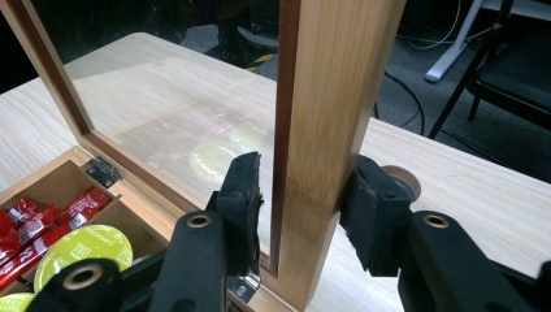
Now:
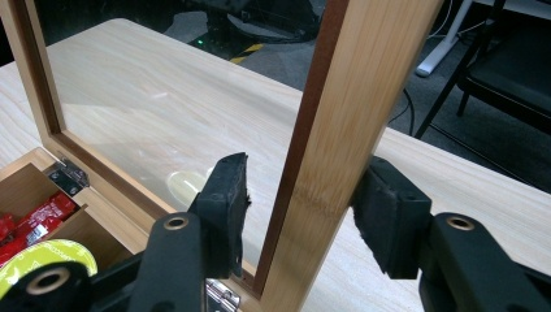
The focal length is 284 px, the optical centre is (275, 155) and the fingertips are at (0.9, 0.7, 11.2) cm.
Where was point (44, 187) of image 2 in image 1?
[81, 182]
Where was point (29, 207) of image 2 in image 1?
[67, 200]
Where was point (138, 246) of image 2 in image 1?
[169, 229]
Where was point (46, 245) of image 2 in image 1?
[87, 229]
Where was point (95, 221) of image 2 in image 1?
[129, 209]
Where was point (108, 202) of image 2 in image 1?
[139, 192]
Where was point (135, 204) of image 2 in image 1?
[162, 196]
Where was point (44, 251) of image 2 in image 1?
[86, 234]
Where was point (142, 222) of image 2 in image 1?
[170, 210]
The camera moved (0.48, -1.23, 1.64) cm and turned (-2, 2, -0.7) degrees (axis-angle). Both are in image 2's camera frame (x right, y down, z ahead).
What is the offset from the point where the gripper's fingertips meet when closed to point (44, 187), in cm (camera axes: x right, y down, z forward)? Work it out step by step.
In image 1: (81, 182)
Lens distortion: small
Without the rotation = (81, 182) rotated by (2, -2, 0.7) degrees = (66, 170)
Shift in x = 66 − 44 = 22 px
Pixels from centre = 66 − 275 = -209 px
Depth = (focal length × move right − pixels from centre × move ahead) ÷ shift = (284 × 0.48 − (-209) × 1.64) ÷ 22 = (136.32 − (-342.76)) ÷ 22 = 479.08 ÷ 22 = 21.8 cm
Right of the camera ≈ -17.9 cm
Down from the camera ≈ 2.5 cm
Offset = (right, down, depth) − fingertips = (-17.9, 2.5, 21.8) − (0.9, 0.7, 11.2) = (-18.8, 1.8, 10.6) cm
Would closing now pinch that exact spot? no
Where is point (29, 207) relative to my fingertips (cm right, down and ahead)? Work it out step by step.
In image 1: (67, 200)
Lens distortion: small
Without the rotation = (67, 200) rotated by (2, -2, 0.7) degrees = (52, 188)
Shift in x = 52 − 29 = 23 px
Pixels from centre = 52 − 275 = -223 px
Depth = (focal length × move right − pixels from centre × move ahead) ÷ shift = (284 × 0.48 − (-223) × 1.64) ÷ 23 = (136.32 − (-365.72)) ÷ 23 = 502.04 ÷ 23 = 21.8 cm
Right of the camera ≈ -19.1 cm
Down from the camera ≈ 4.0 cm
Offset = (right, down, depth) − fingertips = (-19.1, 4.0, 21.8) − (0.9, 0.7, 11.2) = (-20.0, 3.3, 10.6) cm
Would closing now pinch that exact spot? no
